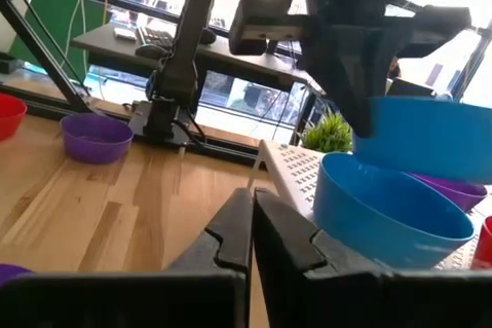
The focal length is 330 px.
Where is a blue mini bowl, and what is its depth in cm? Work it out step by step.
Pixel: (441, 139)
Endpoints: (434, 176), (447, 102)
Apparent size = sqrt((447 - 434)^2 + (176 - 102)^2) = 75 px
True size: about 4.7 cm
Distance = focal length * true size / apparent size = 330 * 4.7 / 75 = 20.7 cm
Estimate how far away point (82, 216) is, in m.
0.43
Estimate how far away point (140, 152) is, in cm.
63.2
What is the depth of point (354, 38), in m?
0.23
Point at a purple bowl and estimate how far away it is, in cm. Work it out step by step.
Pixel: (91, 147)
Endpoints: (64, 138), (131, 138)
Apparent size = 131 - 64 = 67 px
True size: about 11.3 cm
Distance = focal length * true size / apparent size = 330 * 11.3 / 67 = 55.7 cm
